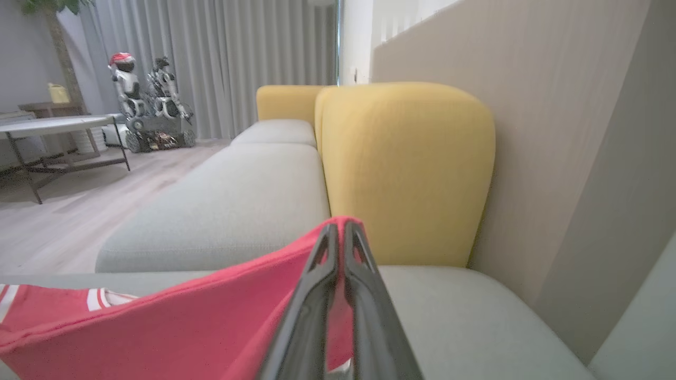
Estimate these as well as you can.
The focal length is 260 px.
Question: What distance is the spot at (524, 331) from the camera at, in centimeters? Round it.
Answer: 36 cm from the camera.

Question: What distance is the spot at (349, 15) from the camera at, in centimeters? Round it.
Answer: 239 cm from the camera.

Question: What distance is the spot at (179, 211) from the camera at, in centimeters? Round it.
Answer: 69 cm from the camera.

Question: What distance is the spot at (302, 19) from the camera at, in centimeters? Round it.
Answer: 309 cm from the camera.

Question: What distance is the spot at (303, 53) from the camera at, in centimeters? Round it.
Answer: 323 cm from the camera.

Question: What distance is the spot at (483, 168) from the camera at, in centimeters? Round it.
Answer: 51 cm from the camera.

